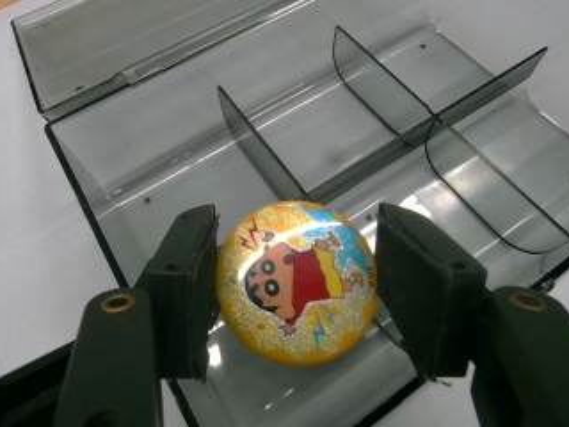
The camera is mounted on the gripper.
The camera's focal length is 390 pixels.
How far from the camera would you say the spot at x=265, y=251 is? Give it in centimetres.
I'd estimate 8.9 cm.
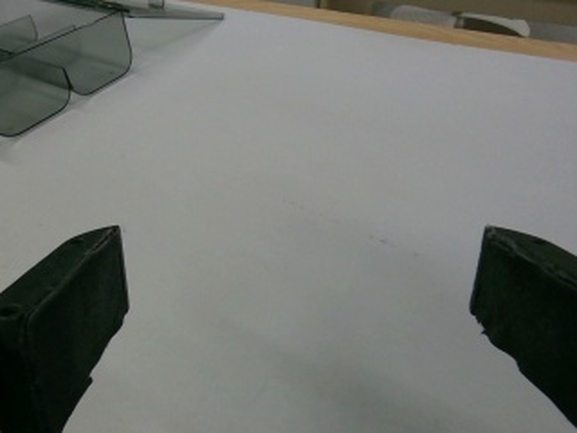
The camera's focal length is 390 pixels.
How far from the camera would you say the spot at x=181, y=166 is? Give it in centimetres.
I'd estimate 21.6 cm.
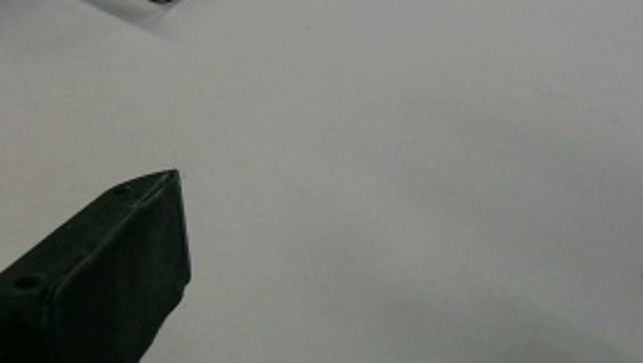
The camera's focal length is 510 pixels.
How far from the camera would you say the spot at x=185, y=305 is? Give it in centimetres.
I'd estimate 14.9 cm.
